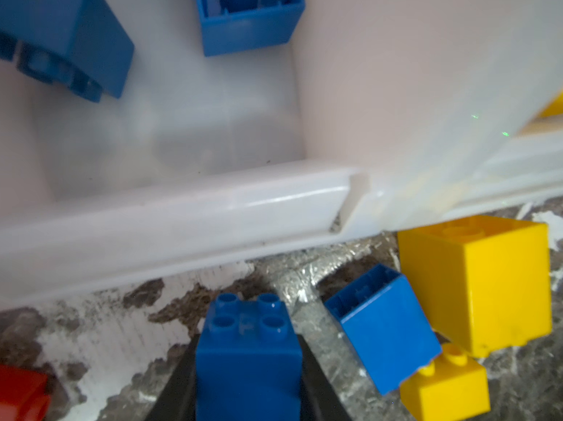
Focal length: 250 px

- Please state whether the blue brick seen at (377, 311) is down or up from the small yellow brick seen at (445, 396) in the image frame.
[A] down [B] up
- B
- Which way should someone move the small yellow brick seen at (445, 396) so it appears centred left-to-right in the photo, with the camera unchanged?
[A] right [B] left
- B
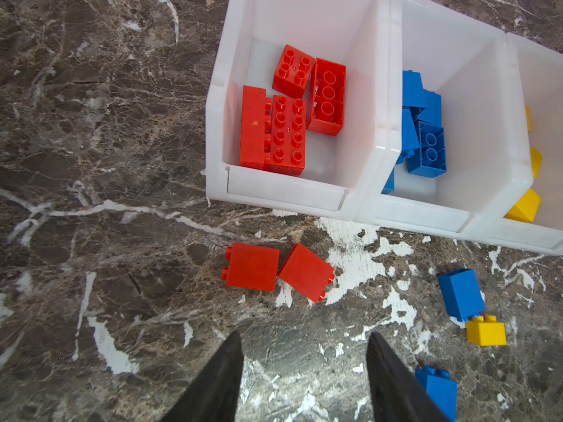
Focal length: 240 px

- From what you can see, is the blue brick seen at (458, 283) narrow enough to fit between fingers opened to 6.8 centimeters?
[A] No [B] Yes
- B
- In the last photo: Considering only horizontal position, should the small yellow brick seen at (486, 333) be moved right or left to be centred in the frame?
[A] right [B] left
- B
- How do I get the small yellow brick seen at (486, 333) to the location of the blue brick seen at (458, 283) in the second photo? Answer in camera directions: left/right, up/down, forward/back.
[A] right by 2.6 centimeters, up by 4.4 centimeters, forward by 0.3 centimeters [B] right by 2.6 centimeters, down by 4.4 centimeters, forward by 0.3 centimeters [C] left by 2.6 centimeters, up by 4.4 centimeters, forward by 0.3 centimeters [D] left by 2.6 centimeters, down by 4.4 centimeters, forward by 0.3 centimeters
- C
